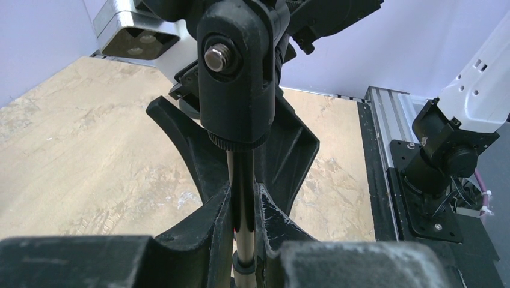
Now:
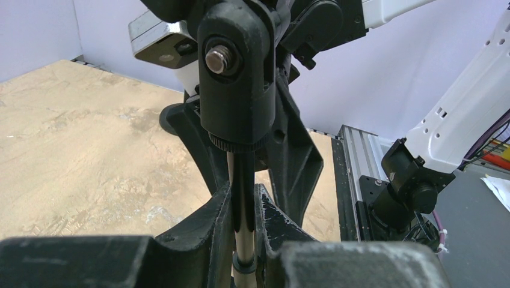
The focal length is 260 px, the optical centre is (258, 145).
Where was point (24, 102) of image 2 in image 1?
[55, 104]
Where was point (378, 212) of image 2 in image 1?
[411, 179]
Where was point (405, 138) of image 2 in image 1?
[437, 99]
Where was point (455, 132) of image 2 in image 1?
[498, 87]
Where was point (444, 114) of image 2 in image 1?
[483, 67]
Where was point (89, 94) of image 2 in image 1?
[111, 88]
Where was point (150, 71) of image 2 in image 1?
hidden
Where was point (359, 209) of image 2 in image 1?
[390, 176]
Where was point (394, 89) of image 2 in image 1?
[425, 39]
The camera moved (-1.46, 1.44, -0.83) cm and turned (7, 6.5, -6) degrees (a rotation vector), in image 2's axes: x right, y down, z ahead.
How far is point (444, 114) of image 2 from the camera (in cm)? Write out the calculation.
In image 1: (483, 67)
Lens distortion: small
Without the rotation = (483, 67) rotated by (-7, -6.5, 6) degrees = (436, 125)
Shift in y = 125 - 114 = 11 px
Pixels from centre = 125 - 145 = -20 px
Depth = (focal length * move down - pixels from centre * move ahead) / shift = (260 * 1.44 - (-20) * (-0.83)) / 11 = (374.4 - 16.6) / 11 = 357.8 / 11 = 32.5 cm
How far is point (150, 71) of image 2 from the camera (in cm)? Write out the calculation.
In image 1: hidden, so can't triangulate
Depth ≈ 70.5 cm
